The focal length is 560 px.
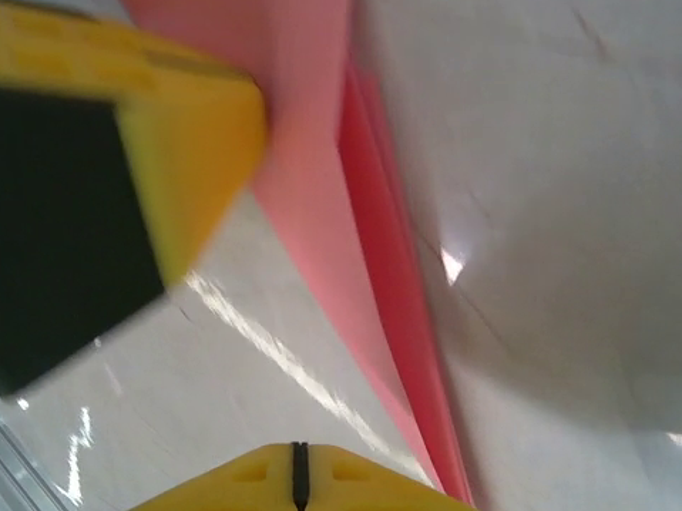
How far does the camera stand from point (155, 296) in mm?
94

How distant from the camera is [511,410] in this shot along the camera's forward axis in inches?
4.17

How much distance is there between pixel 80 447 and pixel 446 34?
0.21 m

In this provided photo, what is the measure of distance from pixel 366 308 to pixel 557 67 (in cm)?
5.6

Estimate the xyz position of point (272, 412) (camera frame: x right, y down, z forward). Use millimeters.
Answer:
(-18, 41, 144)

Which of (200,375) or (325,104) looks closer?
(325,104)

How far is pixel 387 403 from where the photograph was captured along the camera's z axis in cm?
12.1

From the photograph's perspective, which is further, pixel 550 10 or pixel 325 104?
pixel 325 104

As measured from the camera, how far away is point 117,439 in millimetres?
196

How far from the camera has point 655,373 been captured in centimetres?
9.0

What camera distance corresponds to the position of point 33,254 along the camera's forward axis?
0.255 feet

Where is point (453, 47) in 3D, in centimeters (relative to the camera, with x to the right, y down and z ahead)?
(1.8, -3.3, 9.1)

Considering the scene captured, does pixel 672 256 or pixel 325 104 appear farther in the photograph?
pixel 325 104

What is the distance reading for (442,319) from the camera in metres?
0.11

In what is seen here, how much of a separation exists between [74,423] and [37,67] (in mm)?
176

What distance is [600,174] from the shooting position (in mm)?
86

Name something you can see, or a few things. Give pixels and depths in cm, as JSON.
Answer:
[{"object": "table", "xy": [585, 207], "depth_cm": 8.8}]

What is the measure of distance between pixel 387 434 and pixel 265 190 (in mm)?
60
